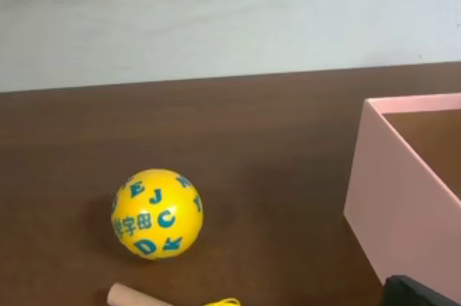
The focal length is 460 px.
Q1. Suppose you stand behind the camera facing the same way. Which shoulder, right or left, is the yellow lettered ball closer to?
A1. left

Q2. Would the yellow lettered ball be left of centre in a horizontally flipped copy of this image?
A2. no

